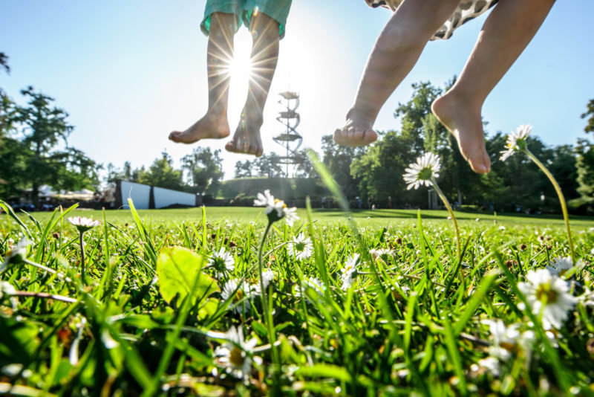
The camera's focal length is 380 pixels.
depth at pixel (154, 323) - 15.9 centimeters
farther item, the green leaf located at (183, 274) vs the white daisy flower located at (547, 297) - the green leaf
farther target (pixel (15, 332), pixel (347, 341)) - pixel (347, 341)
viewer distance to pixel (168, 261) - 18.7 centimeters
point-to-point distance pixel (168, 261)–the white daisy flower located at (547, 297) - 16.3 centimeters
